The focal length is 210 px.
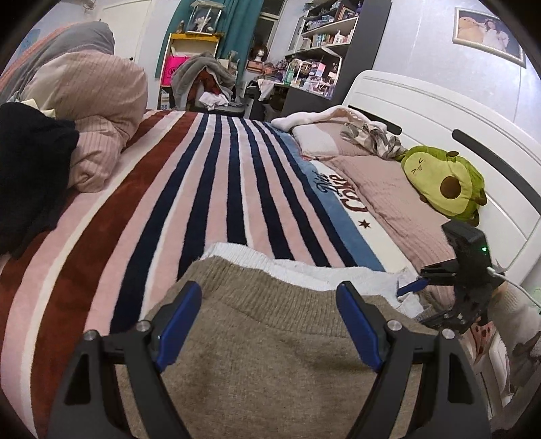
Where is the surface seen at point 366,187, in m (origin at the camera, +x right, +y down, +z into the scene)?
(0.301, -0.126, 0.582)

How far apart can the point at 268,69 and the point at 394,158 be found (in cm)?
225.9

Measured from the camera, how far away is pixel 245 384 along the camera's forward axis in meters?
0.121

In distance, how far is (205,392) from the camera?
0.108 metres

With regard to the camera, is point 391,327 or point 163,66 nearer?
point 391,327

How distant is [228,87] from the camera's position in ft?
5.283

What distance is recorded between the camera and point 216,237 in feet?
1.038

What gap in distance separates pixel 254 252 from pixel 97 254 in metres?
0.223

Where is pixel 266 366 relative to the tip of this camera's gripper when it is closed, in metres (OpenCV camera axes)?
(-0.002, 0.075, 0.007)

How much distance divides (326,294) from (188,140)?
2.139 feet

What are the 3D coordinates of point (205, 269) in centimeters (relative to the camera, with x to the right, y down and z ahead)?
(-6.7, 4.4, 20.8)

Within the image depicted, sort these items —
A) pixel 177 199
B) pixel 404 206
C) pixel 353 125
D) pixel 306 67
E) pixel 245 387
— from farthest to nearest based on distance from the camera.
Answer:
pixel 306 67, pixel 353 125, pixel 404 206, pixel 177 199, pixel 245 387

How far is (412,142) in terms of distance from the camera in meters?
0.748

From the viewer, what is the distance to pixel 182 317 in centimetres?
8.4

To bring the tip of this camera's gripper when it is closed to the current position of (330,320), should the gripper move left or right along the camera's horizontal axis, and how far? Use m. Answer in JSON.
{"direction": "right", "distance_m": 0.060}

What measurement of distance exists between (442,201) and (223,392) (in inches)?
29.45

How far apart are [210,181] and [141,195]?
0.161 m

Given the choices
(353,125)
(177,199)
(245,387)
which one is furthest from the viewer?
(353,125)

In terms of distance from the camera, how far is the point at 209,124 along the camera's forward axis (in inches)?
32.57

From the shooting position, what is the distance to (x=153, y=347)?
61 millimetres

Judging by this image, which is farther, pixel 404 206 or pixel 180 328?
pixel 404 206

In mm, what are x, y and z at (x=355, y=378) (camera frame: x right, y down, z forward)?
(75, 131, 134)

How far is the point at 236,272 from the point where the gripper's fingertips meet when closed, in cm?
8.9

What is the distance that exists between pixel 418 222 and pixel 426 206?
0.170 m

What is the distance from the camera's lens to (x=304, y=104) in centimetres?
121.1

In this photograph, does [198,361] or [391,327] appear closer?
[391,327]

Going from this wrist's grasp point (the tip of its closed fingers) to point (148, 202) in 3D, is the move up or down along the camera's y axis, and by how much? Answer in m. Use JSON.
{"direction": "up", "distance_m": 0.082}
